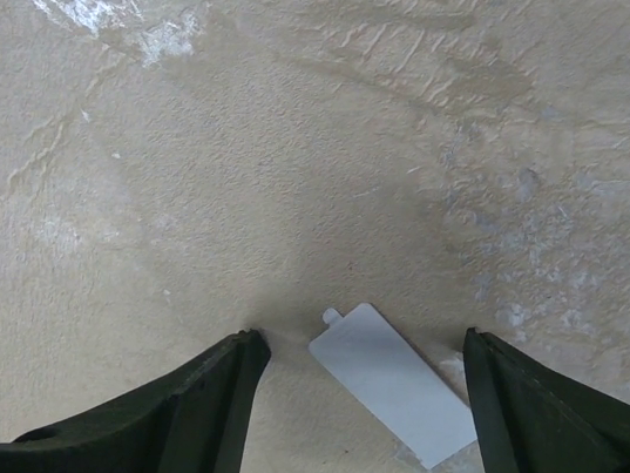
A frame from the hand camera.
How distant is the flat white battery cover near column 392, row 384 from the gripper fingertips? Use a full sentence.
Measured at the fingertips, my distance to the flat white battery cover near column 392, row 384 is 24 millimetres.
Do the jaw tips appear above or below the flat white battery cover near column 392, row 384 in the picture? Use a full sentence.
In the picture, the jaw tips are above the flat white battery cover near column 392, row 384.
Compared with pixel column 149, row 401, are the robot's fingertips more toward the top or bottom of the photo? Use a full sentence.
The robot's fingertips are closer to the top edge than pixel column 149, row 401.
